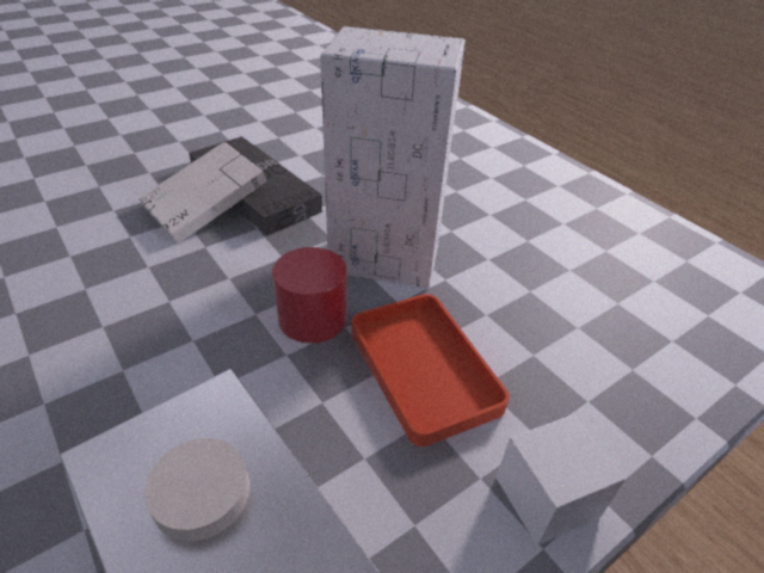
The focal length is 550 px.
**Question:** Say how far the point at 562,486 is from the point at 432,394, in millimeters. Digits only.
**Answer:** 80

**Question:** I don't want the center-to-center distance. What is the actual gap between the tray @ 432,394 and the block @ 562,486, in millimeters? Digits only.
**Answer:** 25

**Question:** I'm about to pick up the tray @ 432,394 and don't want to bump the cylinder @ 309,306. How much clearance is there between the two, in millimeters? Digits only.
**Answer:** 5

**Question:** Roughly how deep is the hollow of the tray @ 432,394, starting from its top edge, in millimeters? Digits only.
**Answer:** 8

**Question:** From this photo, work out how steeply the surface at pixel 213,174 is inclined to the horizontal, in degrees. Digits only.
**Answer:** 17

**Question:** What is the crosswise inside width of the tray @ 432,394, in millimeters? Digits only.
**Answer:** 48

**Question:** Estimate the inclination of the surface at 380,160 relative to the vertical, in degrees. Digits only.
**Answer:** 0

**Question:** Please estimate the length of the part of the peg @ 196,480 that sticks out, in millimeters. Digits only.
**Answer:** 8

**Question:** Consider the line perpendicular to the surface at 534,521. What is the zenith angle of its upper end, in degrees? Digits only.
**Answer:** 90

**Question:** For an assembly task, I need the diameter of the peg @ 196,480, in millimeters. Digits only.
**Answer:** 32

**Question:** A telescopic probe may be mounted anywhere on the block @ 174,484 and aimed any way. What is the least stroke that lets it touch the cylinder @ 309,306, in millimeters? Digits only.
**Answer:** 55

